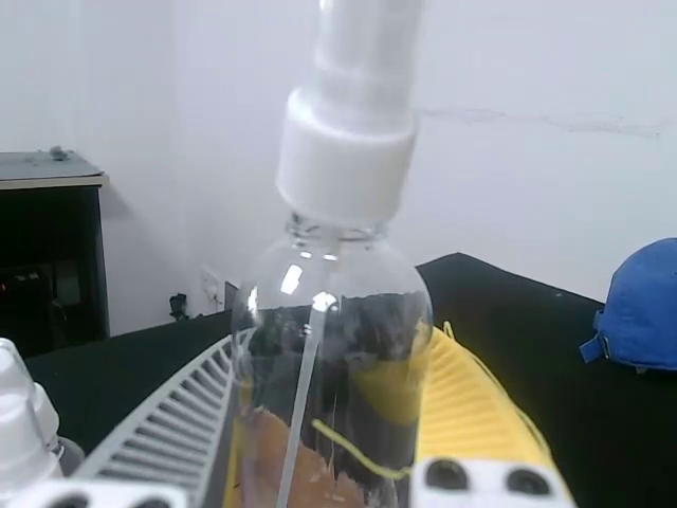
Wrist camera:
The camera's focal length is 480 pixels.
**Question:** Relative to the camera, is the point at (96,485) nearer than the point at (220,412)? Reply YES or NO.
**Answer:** YES

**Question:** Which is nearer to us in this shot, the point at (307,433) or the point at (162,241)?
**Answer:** the point at (307,433)

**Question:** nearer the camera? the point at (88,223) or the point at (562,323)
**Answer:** the point at (562,323)

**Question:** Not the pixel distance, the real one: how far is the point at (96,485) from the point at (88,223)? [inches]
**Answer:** 69.3 inches

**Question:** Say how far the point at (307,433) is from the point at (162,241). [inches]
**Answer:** 72.5 inches

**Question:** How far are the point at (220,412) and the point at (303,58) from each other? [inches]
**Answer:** 45.0 inches

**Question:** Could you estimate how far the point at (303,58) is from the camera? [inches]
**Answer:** 44.6 inches

